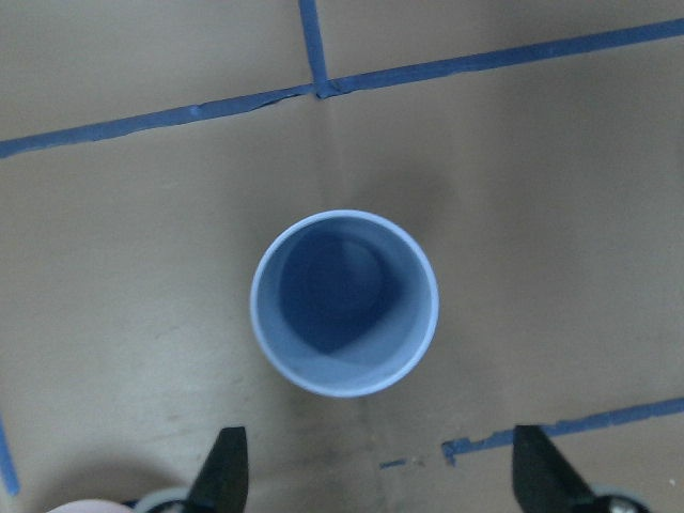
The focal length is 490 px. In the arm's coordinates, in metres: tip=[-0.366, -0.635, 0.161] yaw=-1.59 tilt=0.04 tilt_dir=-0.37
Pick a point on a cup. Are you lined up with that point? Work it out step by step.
Cup: pixel (345, 298)
Where the gripper would land: (373, 391)
Gap right in the picture ≈ -0.009 m
Gap up in the picture ≈ 0.023 m
Picture right, in the arm's axes = (cos(yaw), sin(yaw)) = (cos(-1.59), sin(-1.59)) = (-0.019, -1.000)
Picture up, in the arm's axes = (-sin(yaw), cos(yaw)) = (1.000, -0.019)
Move = gap right * picture right + gap up * picture up = -0.009 * (-0.019, -1.000) + 0.023 * (1.000, -0.019) = (0.023, 0.009) m
New position = tip + move = (-0.366, -0.635) + (0.023, 0.009) = (-0.343, -0.626) m
Length of the move = sqrt(0.023^2 + 0.009^2) = 0.025 m
Lined up (within 0.02 m)? 0.025 >= 0.02, so no
